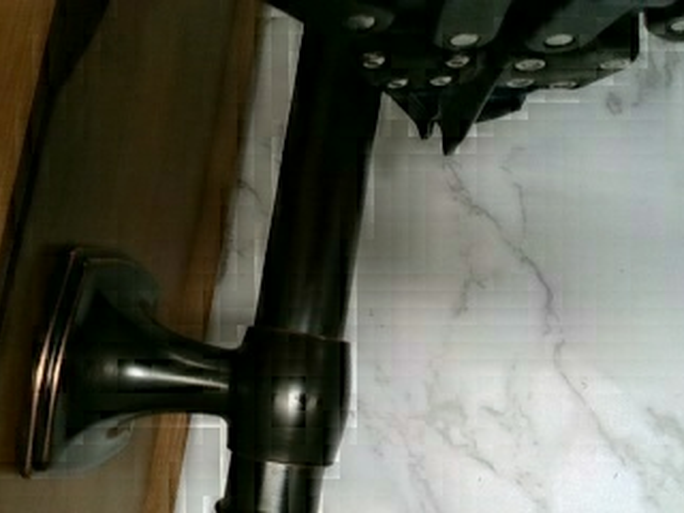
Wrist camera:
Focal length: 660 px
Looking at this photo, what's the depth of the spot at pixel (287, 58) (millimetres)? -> approximately 235mm
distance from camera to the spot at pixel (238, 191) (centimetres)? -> approximately 22.9cm
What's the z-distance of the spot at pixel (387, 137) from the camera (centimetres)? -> approximately 22.8cm
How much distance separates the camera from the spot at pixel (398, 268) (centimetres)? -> approximately 22.1cm
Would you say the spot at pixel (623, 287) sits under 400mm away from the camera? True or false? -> true
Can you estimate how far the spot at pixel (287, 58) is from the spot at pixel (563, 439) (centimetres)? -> approximately 15.7cm
